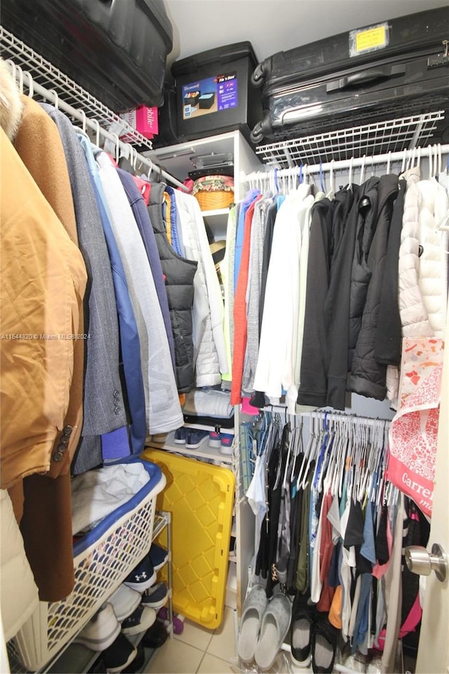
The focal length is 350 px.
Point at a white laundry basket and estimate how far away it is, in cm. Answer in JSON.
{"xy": [92, 574], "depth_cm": 89.2}
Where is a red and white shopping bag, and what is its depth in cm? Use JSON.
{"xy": [417, 421], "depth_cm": 81.3}
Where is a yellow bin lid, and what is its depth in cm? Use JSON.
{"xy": [196, 532], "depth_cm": 136.7}
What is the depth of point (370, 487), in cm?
112.5
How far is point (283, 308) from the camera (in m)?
0.98
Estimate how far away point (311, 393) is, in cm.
93.0
